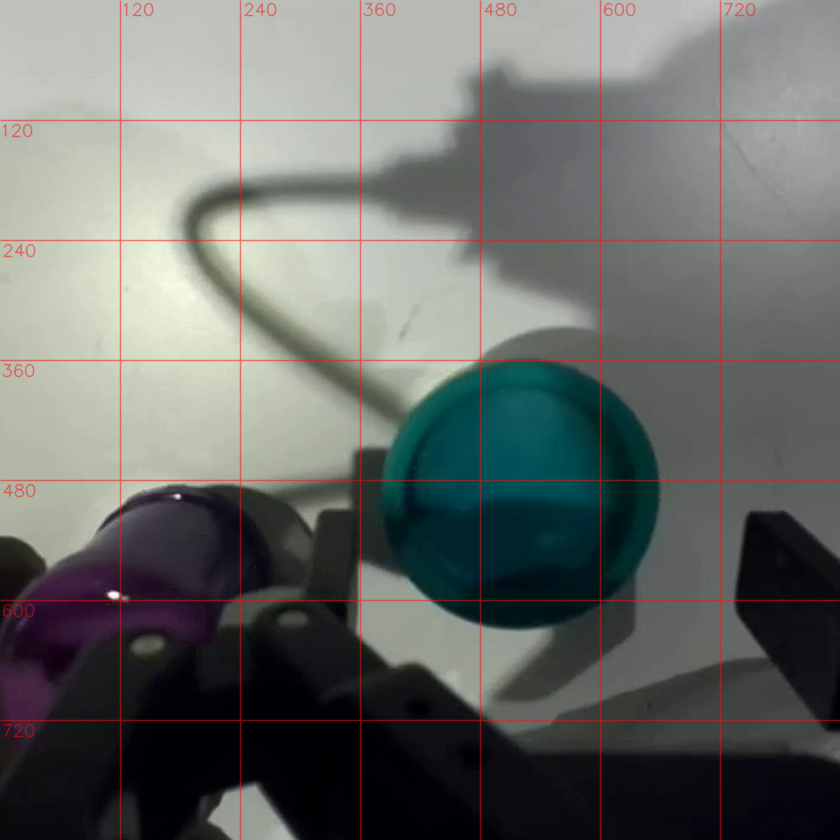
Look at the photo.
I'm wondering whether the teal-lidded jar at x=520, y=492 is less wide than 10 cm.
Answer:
yes
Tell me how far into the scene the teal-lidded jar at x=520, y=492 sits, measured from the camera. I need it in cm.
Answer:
around 16.2 cm
